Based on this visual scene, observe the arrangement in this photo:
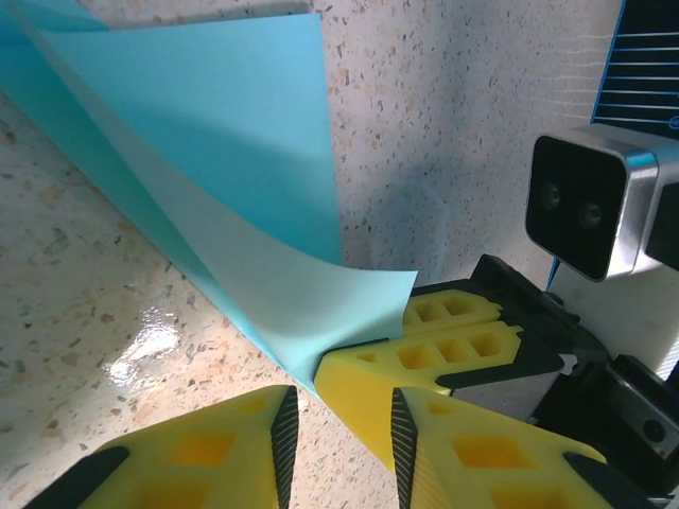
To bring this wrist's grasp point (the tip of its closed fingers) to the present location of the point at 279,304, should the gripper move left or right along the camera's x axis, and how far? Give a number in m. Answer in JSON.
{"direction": "left", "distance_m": 0.018}

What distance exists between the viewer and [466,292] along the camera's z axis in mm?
157

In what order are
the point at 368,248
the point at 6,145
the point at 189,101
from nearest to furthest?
the point at 6,145
the point at 189,101
the point at 368,248

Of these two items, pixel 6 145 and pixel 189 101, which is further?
pixel 189 101

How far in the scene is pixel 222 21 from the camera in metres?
0.091

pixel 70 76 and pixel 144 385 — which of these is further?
pixel 144 385

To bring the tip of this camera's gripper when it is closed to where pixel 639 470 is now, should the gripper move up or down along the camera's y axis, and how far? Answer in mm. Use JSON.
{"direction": "down", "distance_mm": 31}

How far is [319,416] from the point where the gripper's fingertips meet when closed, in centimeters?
8.3

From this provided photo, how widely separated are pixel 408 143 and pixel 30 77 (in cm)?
13.2

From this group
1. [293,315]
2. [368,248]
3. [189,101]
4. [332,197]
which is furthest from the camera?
[368,248]

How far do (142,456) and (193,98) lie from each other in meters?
0.071

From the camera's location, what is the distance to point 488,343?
0.133 m

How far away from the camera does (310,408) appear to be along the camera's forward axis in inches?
6.38

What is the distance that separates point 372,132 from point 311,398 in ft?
0.339

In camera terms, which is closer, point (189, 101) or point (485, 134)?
point (189, 101)

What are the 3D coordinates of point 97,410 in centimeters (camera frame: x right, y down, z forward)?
(-5.4, 3.5, 9.1)

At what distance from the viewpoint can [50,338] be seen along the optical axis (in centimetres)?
8.0

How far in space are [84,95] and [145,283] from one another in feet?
0.132

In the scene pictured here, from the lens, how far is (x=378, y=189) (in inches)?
6.35

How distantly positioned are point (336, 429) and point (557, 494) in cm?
14.2

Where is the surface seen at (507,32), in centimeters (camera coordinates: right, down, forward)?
(9.3, -12.3, 22.7)

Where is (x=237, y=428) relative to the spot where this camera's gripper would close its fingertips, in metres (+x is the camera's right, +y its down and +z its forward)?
(-0.019, -0.004, -0.023)

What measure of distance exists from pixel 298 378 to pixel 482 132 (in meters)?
0.177

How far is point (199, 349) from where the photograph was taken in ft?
0.362

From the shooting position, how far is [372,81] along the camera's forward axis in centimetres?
14.1

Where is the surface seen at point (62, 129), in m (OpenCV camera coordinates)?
(-0.049, -0.022, 0.072)

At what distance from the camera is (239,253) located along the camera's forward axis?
0.104m
